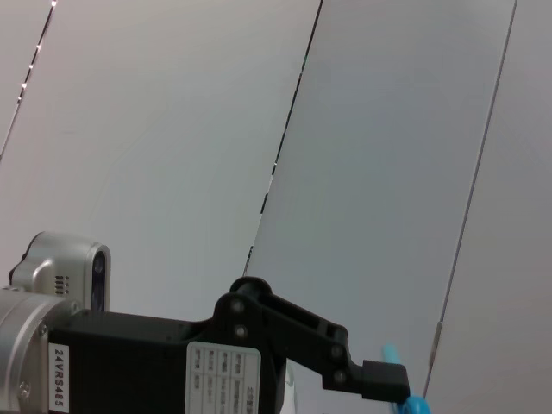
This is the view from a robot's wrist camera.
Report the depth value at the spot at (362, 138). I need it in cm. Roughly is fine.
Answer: 76
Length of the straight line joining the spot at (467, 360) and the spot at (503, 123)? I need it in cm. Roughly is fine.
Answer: 26
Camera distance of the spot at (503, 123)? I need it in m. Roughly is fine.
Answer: 0.58
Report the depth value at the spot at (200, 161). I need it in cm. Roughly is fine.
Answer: 84
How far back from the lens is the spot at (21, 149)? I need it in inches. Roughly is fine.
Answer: 27
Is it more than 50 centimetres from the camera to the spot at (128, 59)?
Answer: yes
